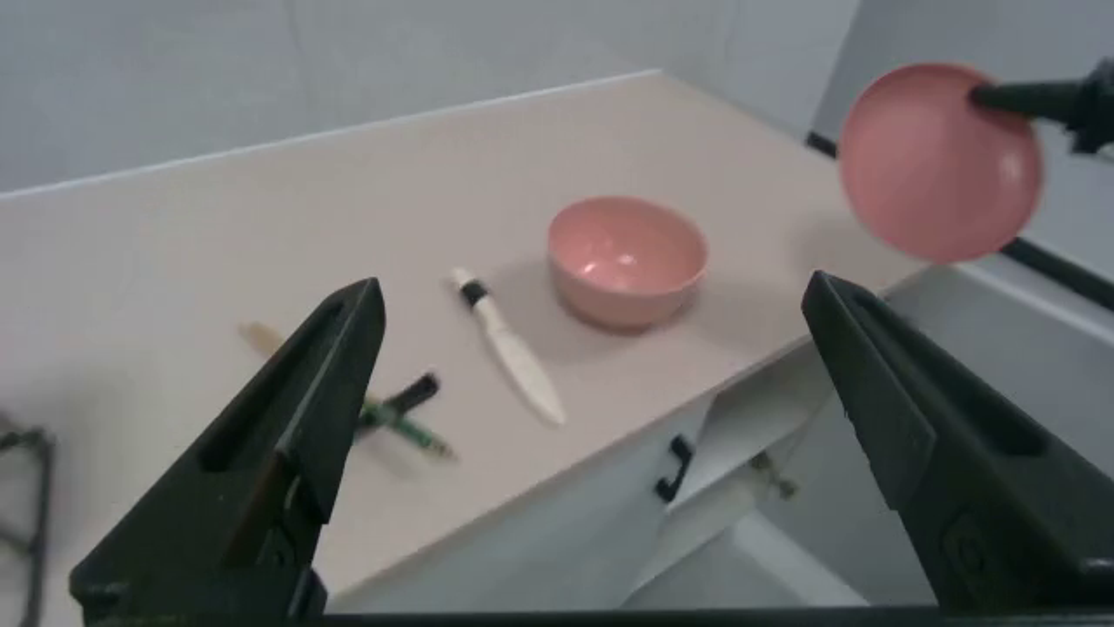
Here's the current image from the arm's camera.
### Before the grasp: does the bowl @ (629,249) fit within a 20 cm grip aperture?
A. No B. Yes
B

